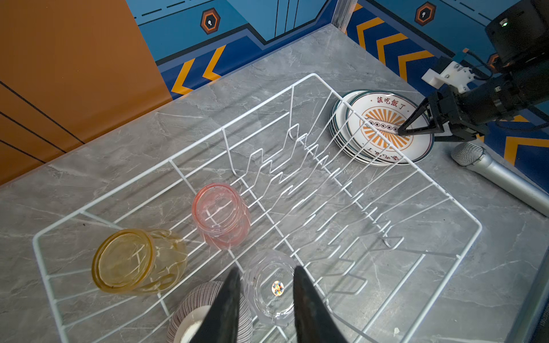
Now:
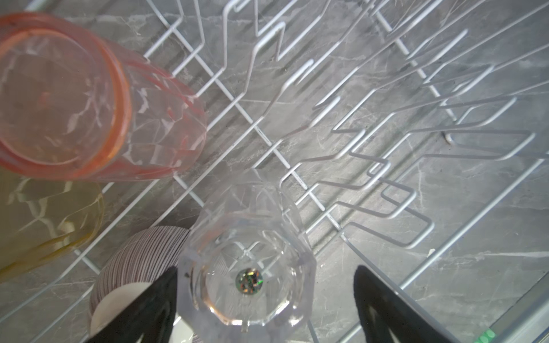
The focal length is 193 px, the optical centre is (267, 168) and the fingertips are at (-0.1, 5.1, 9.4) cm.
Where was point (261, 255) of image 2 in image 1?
[281, 275]
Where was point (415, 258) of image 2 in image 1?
[386, 335]
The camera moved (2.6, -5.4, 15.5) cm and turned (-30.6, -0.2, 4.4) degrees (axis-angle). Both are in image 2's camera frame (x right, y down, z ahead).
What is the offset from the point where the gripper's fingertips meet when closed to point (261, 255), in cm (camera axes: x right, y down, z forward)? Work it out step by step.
Same point in image 1: (281, 275)
Lens distortion: small, but non-square pixels can throw off triangulation
Depth: about 9.2 cm
Right of the camera: about -0.3 cm
Down from the camera: about 3.9 cm
Offset = (right, down, depth) - fingertips = (-0.3, 3.9, 9.2) - (-0.1, 5.1, 9.4) = (-0.2, -1.2, -0.2) cm
Between the fingers? maybe
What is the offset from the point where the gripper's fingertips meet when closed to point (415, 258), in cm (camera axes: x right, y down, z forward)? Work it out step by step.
Same point in image 1: (386, 335)
Lens distortion: small, but non-square pixels can throw off triangulation
Depth: about 21.9 cm
Right of the camera: about 16.9 cm
Down from the camera: about 9.6 cm
Offset = (right, down, depth) - fingertips = (16.9, 9.6, 21.9) - (-0.1, 5.1, 9.4) = (17.0, 4.5, 12.5) cm
Between the fingers? no
